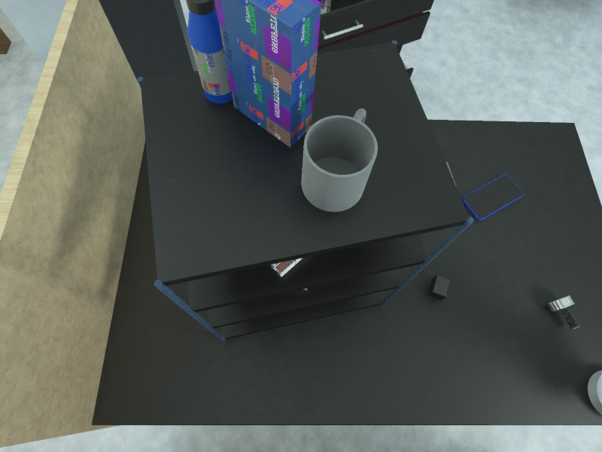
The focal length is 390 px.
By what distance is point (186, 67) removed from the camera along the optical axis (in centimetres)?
153.6

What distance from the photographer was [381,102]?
523 millimetres

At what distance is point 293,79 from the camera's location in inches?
15.26

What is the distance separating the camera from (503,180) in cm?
101.8

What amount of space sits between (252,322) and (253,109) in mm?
512

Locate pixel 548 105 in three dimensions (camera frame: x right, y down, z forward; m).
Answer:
(1.295, -0.631, 2.054)

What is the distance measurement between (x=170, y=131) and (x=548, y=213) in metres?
0.937

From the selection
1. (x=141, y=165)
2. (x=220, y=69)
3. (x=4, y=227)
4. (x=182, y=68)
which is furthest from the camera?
(x=182, y=68)

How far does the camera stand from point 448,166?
1.010 metres

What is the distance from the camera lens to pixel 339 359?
0.839 meters

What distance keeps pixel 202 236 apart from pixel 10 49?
2.380 m

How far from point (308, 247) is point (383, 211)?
10.0 centimetres

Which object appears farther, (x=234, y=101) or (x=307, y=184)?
(x=234, y=101)

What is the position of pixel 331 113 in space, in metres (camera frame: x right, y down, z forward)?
(0.040, -0.147, 0.513)

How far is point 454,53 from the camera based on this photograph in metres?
2.178

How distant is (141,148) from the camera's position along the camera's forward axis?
1.012 meters

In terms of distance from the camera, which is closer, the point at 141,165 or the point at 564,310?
the point at 564,310
